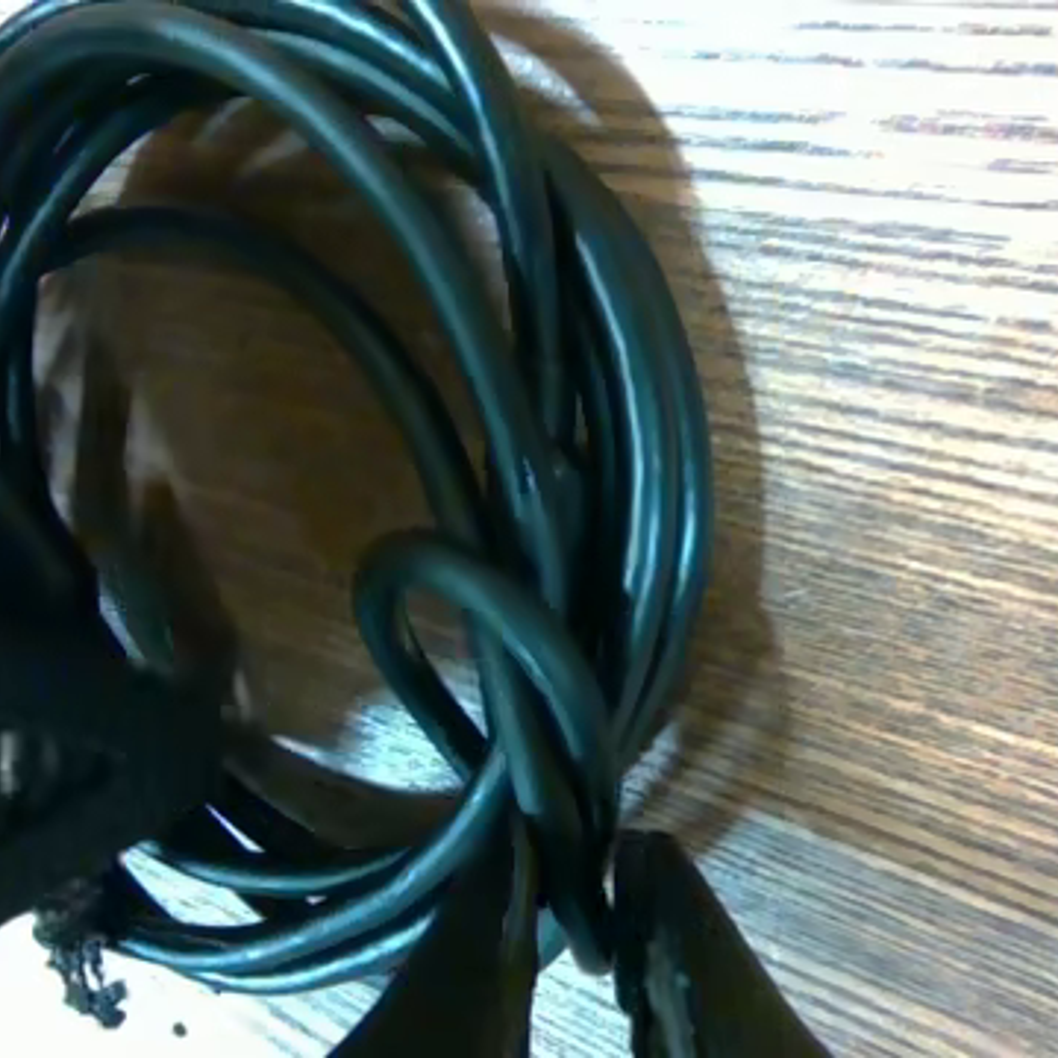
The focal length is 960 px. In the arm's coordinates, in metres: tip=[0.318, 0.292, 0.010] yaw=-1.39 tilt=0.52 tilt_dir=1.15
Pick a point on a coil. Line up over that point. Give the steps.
Coil: pixel (598, 442)
Going straight down, the gripper lands at: (597, 863)
Offset right in the image ~ -0.003 m
Offset up in the image ~ 0.042 m
Image right, in the arm's axes = (cos(yaw), sin(yaw)) = (cos(-1.39), sin(-1.39)) = (0.180, -0.984)
Image up, in the arm's axes = (-sin(yaw), cos(yaw)) = (0.984, 0.180)
Move = offset right * image right + offset up * image up = -0.003 * (0.180, -0.984) + 0.042 * (0.984, 0.180) = (0.041, 0.011) m
New position = tip + move = (0.318, 0.292) + (0.041, 0.011) = (0.359, 0.303) m
Distance to move = sqrt(0.041**2 + 0.011**2) = 0.042 m
Already lined up (within 0.02 m)? 0.042 >= 0.02, so no
